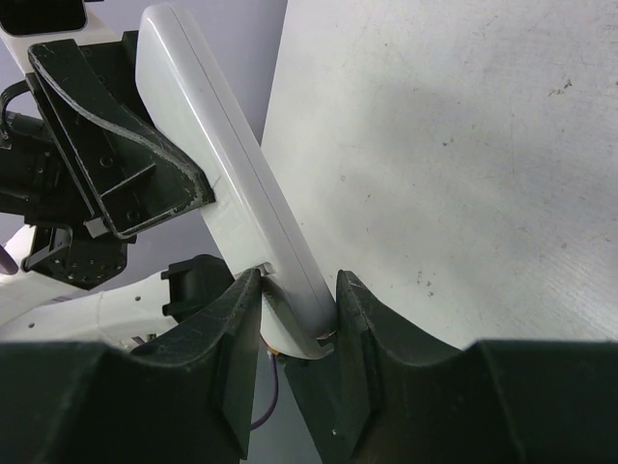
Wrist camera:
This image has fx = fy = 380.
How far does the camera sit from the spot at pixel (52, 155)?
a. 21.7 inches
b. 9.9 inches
b. 9.9 inches
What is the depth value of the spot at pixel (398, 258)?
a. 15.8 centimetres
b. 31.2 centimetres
b. 31.2 centimetres
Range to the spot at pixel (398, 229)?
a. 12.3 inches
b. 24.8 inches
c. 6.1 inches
a. 12.3 inches
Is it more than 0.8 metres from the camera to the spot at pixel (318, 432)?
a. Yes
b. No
b. No
